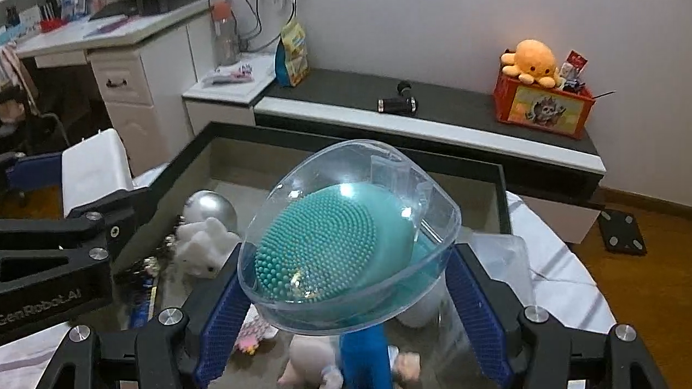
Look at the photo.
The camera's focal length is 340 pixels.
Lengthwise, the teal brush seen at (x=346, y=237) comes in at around 4.9 cm.
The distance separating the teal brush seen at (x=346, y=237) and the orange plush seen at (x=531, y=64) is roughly 102.3 cm.
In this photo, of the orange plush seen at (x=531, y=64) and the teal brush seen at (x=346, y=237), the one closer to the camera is the teal brush.
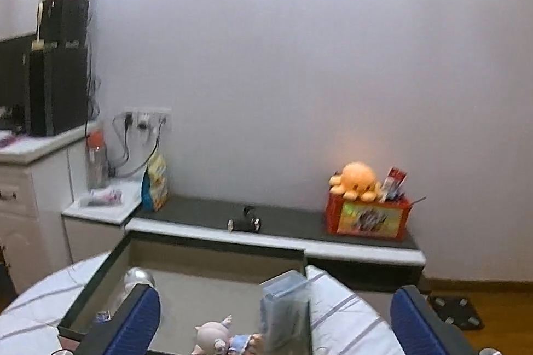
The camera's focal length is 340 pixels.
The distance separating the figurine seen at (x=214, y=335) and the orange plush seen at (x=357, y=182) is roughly 101.8 cm.
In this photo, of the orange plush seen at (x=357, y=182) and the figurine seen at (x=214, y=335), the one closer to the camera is the figurine.
